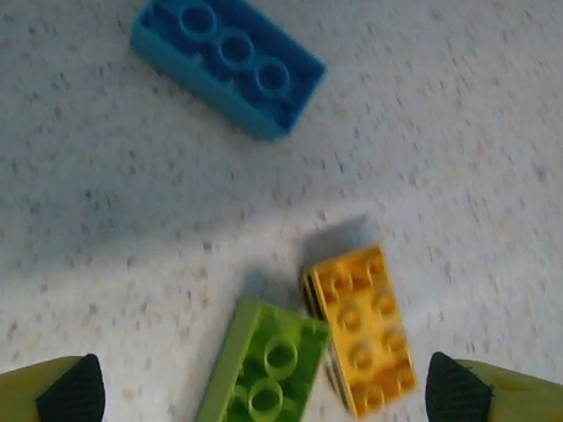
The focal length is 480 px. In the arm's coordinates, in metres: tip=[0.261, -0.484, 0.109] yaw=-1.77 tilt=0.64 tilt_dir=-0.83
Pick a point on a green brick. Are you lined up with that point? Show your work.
Green brick: pixel (260, 396)
Going straight down, the gripper lands at: (168, 308)
Error right in the image ≈ 0.029 m
Error up in the image ≈ -0.031 m
Image right, in the arm's axes = (cos(yaw), sin(yaw)) = (cos(-1.77), sin(-1.77)) = (-0.198, -0.980)
Image up, in the arm's axes = (-sin(yaw), cos(yaw)) = (0.980, -0.198)
Move = error right · image right + error up · image up = 0.029 · (-0.198, -0.980) + (-0.031) · (0.980, -0.198) = (-0.036, -0.022) m
New position = tip + move = (0.261, -0.484) + (-0.036, -0.022) = (0.225, -0.506) m
Length of the move = √((-0.036)² + (-0.022)²) = 0.042 m
Lined up (within 0.02 m)? 0.042 ≥ 0.02, so no
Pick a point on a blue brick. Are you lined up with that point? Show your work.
Blue brick: pixel (229, 45)
Going straight down, the gripper lands at: (168, 308)
Error right in the image ≈ 0.017 m
Error up in the image ≈ 0.094 m
Image right, in the arm's axes = (cos(yaw), sin(yaw)) = (cos(-1.77), sin(-1.77)) = (-0.198, -0.980)
Image up, in the arm's axes = (-sin(yaw), cos(yaw)) = (0.980, -0.198)
Move = error right · image right + error up · image up = 0.017 · (-0.198, -0.980) + 0.094 · (0.980, -0.198) = (0.089, -0.035) m
New position = tip + move = (0.261, -0.484) + (0.089, -0.035) = (0.350, -0.519) m
Length of the move = √(0.089² + (-0.035)²) = 0.096 m
Lined up (within 0.02 m)? 0.096 ≥ 0.02, so no
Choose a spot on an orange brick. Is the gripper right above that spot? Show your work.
Orange brick: pixel (364, 333)
Going straight down, the gripper lands at: (168, 308)
Error right in the image ≈ 0.072 m
Error up in the image ≈ -0.011 m
Image right, in the arm's axes = (cos(yaw), sin(yaw)) = (cos(-1.77), sin(-1.77)) = (-0.198, -0.980)
Image up, in the arm's axes = (-sin(yaw), cos(yaw)) = (0.980, -0.198)
Move = error right · image right + error up · image up = 0.072 · (-0.198, -0.980) + (-0.011) · (0.980, -0.198) = (-0.025, -0.068) m
New position = tip + move = (0.261, -0.484) + (-0.025, -0.068) = (0.236, -0.552) m
Length of the move = √((-0.025)² + (-0.068)²) = 0.072 m
Lined up (within 0.02 m)? 0.072 ≥ 0.02, so no
